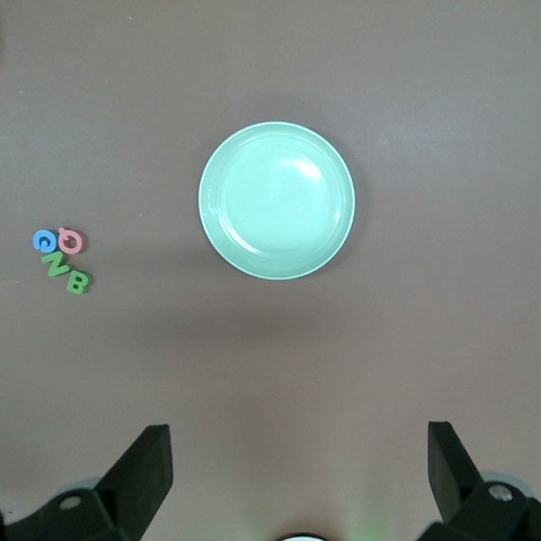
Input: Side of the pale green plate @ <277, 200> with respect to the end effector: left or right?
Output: left
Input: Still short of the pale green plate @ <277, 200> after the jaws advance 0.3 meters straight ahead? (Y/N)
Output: Y.
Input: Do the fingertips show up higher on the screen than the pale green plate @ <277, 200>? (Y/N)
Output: N.
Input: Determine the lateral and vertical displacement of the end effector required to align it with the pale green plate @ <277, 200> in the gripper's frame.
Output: 0.051 meters left, then 0.106 meters up.
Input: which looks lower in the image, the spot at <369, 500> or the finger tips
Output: The spot at <369, 500>.
